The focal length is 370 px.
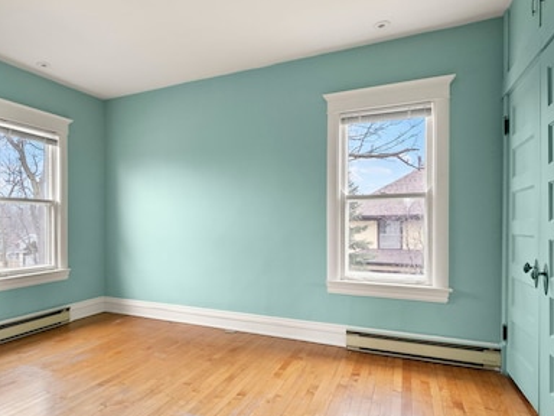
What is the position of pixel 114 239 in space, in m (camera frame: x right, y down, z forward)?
(-2.22, 0.42, 4.77)

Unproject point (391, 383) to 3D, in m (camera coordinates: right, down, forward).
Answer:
(0.84, 1.35, 2.96)

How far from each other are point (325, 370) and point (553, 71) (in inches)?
97.3

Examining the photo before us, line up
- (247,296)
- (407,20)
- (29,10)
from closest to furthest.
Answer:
(29,10) → (407,20) → (247,296)

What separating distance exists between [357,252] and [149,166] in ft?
8.93

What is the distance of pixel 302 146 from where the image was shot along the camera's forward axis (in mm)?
4035

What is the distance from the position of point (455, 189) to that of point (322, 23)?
182 cm

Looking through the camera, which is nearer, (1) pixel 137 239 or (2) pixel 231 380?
(2) pixel 231 380

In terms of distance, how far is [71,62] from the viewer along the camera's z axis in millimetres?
3752

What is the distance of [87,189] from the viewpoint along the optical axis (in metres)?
4.55

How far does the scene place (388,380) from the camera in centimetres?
301

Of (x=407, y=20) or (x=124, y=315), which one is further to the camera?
(x=124, y=315)

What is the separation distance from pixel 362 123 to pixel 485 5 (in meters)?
1.20

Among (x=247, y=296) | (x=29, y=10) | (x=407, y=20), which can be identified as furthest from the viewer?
(x=247, y=296)

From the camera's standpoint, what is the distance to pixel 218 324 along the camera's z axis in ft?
13.8

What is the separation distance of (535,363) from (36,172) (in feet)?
15.6

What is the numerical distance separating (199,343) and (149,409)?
1388 millimetres

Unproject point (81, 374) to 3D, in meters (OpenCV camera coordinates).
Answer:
(-1.58, 1.34, 2.70)

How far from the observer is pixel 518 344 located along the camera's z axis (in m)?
2.99

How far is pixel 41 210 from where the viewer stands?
3971mm

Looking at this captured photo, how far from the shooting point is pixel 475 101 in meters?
3.58

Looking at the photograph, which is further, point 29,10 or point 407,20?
point 407,20

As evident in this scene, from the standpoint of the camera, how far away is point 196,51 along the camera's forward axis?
3.75 metres
